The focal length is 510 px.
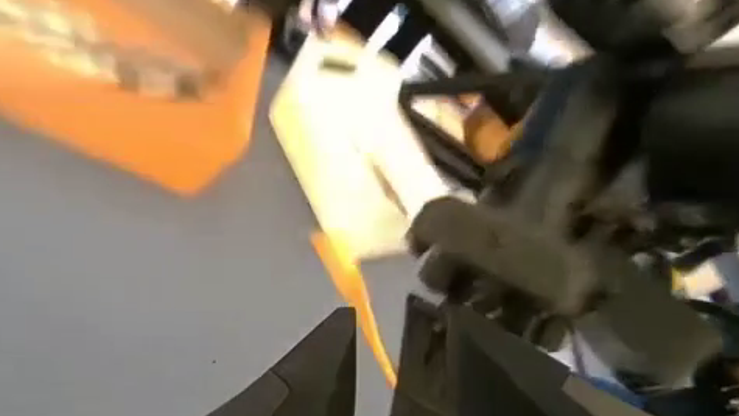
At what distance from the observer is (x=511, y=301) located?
0.196 meters

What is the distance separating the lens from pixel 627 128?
0.752ft

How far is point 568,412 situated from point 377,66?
471mm

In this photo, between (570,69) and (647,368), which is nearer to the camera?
(647,368)

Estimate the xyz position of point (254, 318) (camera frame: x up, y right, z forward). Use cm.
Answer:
(-7.7, -8.1, 34.5)

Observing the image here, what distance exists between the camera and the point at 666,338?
0.681ft

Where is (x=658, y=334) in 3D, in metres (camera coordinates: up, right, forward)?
(-0.053, 0.120, 0.209)

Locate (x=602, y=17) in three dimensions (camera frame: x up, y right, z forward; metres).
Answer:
(0.084, 0.103, 0.231)

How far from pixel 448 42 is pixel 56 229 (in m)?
0.759

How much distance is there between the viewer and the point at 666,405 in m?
0.720

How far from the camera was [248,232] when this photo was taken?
1.264ft

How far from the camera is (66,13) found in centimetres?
38.3

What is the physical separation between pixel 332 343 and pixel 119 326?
9.62 inches

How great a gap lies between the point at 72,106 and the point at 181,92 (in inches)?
4.51

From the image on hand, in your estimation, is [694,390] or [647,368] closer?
[647,368]

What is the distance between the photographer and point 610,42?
0.233 meters

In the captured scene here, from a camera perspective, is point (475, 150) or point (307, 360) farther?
point (475, 150)

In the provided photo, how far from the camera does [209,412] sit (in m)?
0.287

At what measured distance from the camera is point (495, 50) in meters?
0.890

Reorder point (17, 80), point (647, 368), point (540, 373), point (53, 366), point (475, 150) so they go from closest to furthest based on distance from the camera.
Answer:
1. point (540, 373)
2. point (647, 368)
3. point (53, 366)
4. point (17, 80)
5. point (475, 150)

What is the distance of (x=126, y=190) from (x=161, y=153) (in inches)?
1.34

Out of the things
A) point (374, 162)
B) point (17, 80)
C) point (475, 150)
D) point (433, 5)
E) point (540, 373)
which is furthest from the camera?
point (433, 5)

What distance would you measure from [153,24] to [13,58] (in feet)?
0.585
